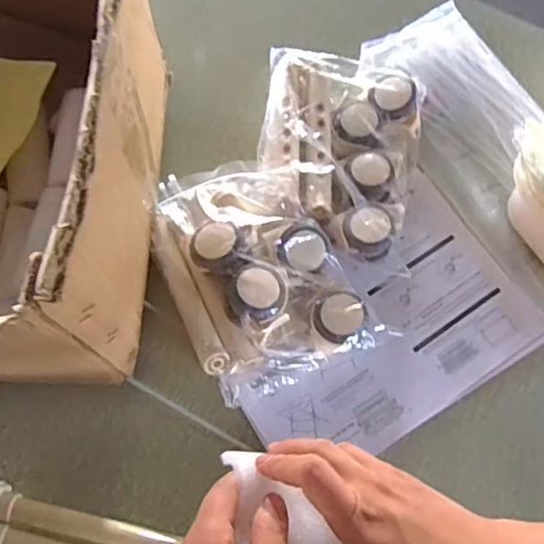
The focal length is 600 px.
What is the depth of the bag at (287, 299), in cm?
56.5
